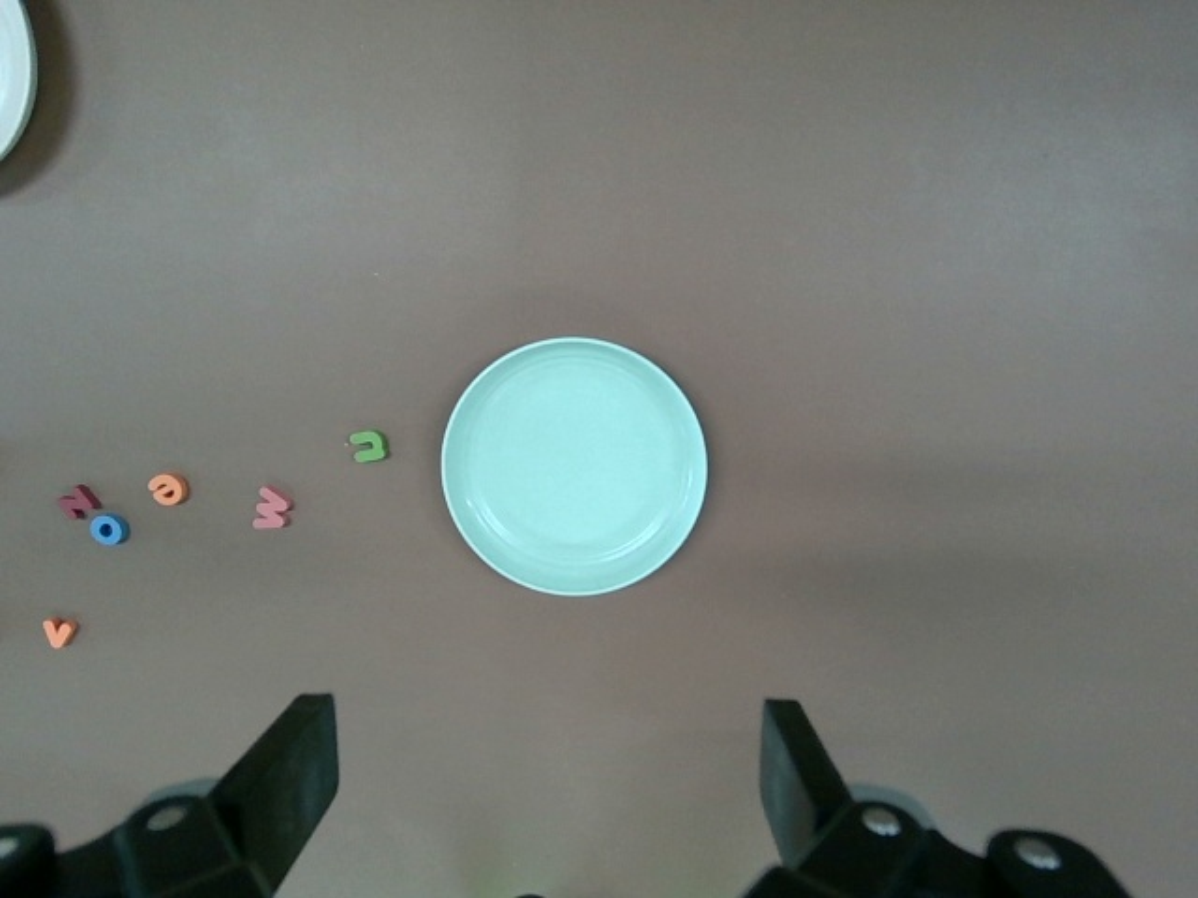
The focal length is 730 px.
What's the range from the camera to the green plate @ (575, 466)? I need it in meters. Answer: 0.560 m.
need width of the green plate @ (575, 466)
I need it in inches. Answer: 7.9 in.
